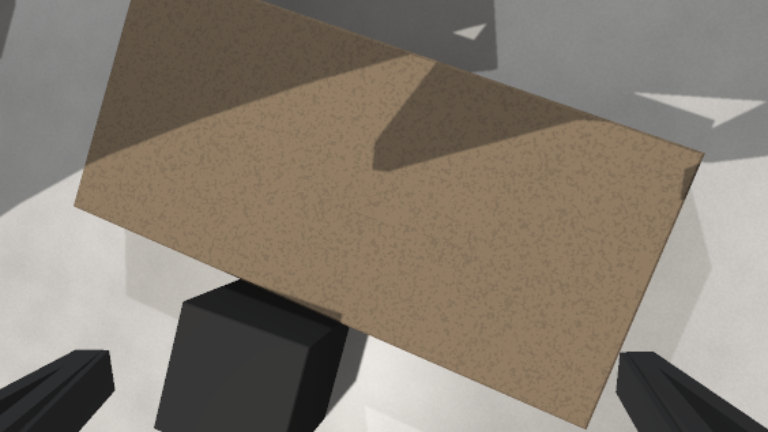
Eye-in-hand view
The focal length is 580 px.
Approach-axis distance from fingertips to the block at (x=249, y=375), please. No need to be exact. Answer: Roughly 6 cm ahead of the tips.
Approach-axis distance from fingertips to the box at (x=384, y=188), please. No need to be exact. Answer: Roughly 8 cm ahead of the tips.
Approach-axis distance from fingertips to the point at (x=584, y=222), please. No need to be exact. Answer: Roughly 7 cm ahead of the tips.
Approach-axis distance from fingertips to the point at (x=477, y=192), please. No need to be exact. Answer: Roughly 8 cm ahead of the tips.
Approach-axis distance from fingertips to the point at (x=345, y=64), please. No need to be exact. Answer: Roughly 9 cm ahead of the tips.
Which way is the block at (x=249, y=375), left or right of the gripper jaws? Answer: Easy: left.
